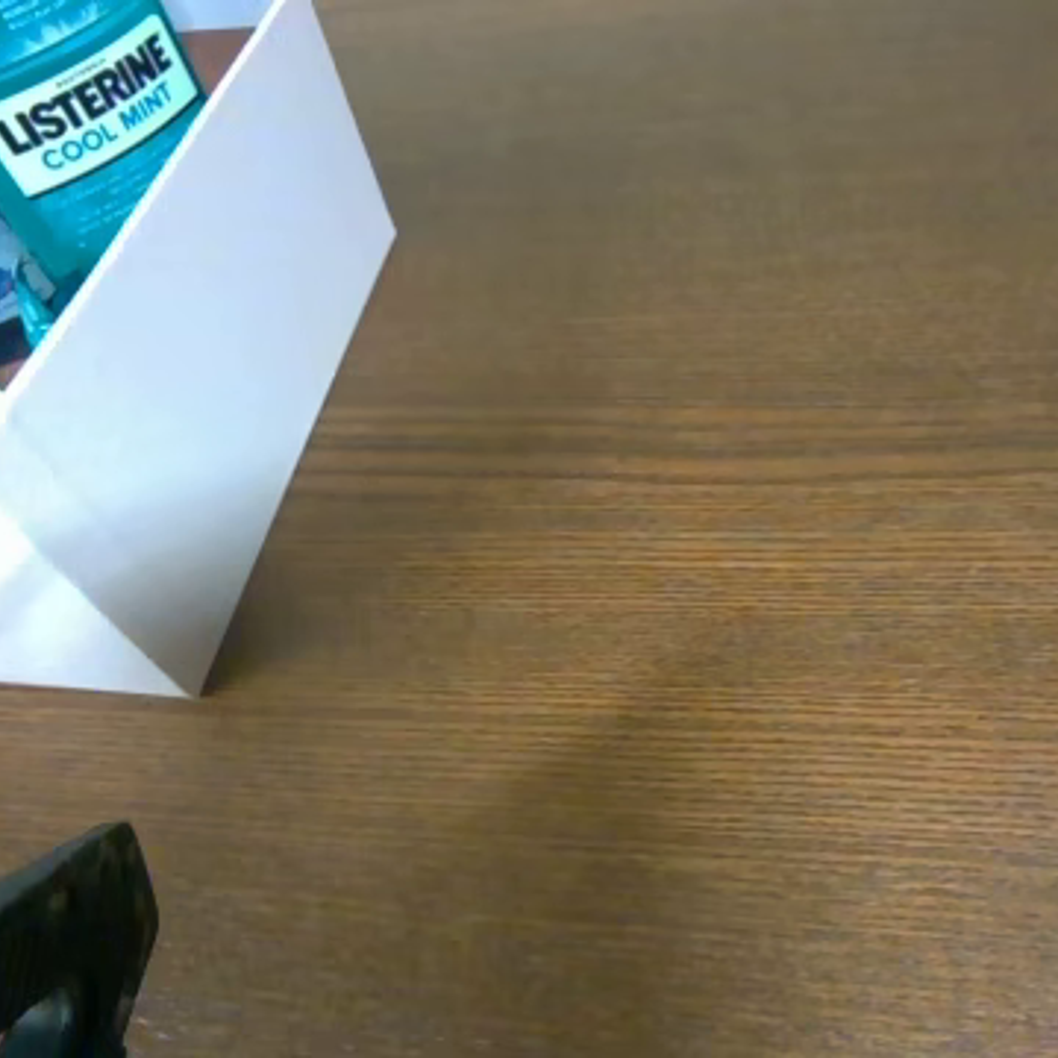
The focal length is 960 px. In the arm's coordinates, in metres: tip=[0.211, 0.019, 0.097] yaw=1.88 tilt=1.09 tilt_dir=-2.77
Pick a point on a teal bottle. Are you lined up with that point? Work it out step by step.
Teal bottle: at (51, 83)
Where the gripper would land, going straight down: (681, 1055)
Error right in the image: about -0.147 m
Error up in the image: about 0.209 m
Image right, in the arm's axes = (cos(yaw), sin(yaw)) = (cos(1.88), sin(1.88)) = (-0.304, 0.953)
Image up, in the arm's axes = (-sin(yaw), cos(yaw)) = (-0.953, -0.304)
Move = error right * image right + error up * image up = -0.147 * (-0.304, 0.953) + 0.209 * (-0.953, -0.304) = (-0.154, -0.204) m
Goal = tip + move = (0.211, 0.019) + (-0.154, -0.204) = (0.057, -0.185) m
Distance to move = sqrt((-0.154)^2 + (-0.204)^2) = 0.256 m
Lined up (within 0.02 m)? 0.256 >= 0.02, so no
